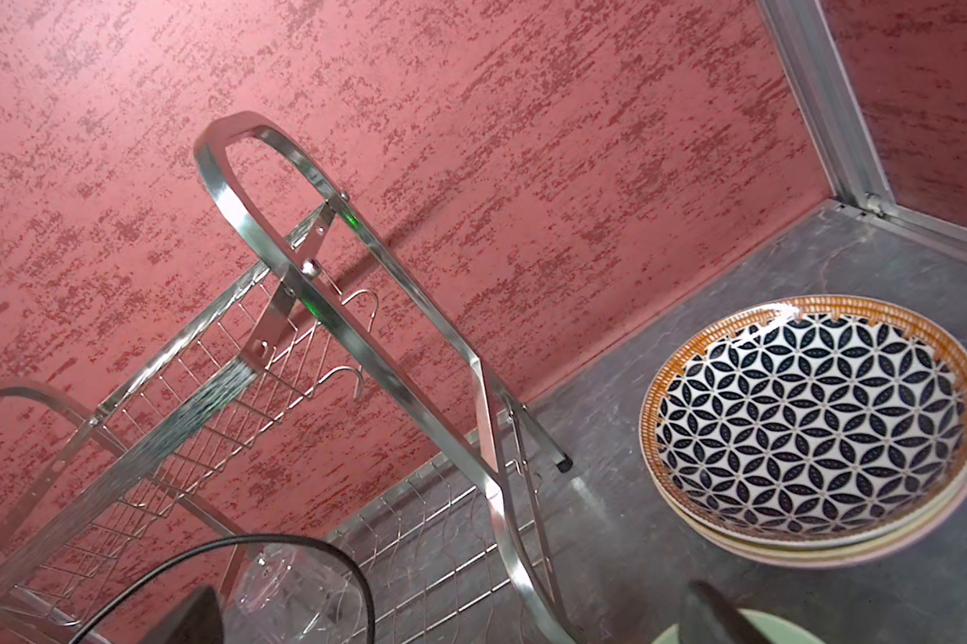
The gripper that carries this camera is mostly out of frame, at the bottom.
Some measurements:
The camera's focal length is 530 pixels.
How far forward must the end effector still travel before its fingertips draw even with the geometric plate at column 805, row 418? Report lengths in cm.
around 24.6cm
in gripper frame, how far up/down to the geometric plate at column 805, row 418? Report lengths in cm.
down by 14.8cm
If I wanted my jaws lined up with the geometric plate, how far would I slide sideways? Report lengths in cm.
right by 26.8cm
